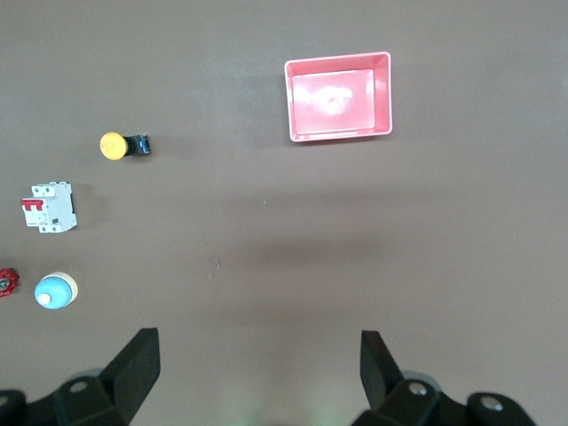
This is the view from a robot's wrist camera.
### In the end effector's frame, what displacement reaches the orange-yellow button (cm)? Use a full sentence.
The move that takes the tool tip to the orange-yellow button, in its own frame, is 23 centimetres left, 12 centimetres up and 34 centimetres forward.

